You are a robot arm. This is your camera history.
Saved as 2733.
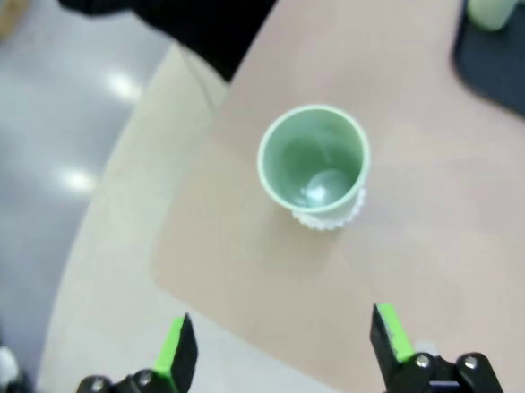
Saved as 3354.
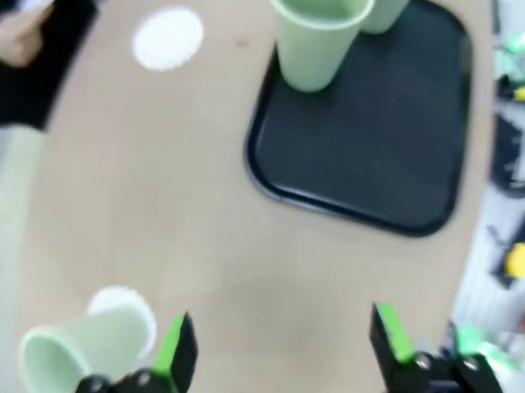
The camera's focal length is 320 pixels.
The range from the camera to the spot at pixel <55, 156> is 392 mm.
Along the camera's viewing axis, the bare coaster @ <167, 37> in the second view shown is 396 mm out.
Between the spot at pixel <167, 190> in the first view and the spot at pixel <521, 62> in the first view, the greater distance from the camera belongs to the spot at pixel <167, 190> in the first view.
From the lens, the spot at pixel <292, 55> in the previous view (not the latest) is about 453 mm away.
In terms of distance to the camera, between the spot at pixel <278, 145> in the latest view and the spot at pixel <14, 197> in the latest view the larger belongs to the spot at pixel <14, 197> in the latest view.
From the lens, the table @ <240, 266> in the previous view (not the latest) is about 419 mm away.
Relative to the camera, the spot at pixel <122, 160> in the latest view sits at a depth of 385 mm.
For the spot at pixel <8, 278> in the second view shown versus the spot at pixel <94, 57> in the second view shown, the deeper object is the spot at pixel <8, 278> in the second view shown.
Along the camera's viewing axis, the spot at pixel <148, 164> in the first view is 1580 mm out.
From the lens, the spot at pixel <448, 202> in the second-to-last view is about 356 mm away.
